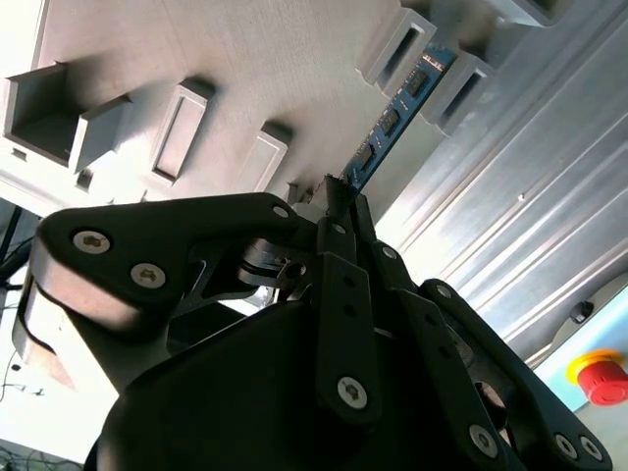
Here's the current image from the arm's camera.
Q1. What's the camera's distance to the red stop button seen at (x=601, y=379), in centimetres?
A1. 24.0 centimetres.

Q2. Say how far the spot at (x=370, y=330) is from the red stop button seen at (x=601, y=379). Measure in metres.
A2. 0.242 metres.

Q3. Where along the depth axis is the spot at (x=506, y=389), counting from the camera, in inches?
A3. 3.8 inches.

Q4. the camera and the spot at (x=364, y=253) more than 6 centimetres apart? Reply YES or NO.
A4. YES.

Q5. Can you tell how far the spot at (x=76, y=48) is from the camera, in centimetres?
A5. 19.9 centimetres.

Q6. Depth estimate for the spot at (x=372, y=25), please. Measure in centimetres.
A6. 18.7 centimetres.

